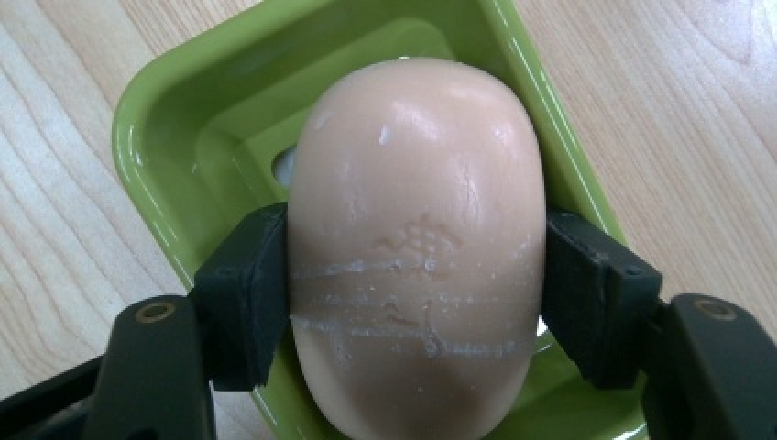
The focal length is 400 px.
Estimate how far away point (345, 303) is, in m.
0.081
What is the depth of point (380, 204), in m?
0.076
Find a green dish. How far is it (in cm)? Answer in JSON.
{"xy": [215, 105], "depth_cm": 9.8}
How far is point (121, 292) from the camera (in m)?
0.119
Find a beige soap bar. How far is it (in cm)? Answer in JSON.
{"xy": [416, 197], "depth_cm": 7.5}
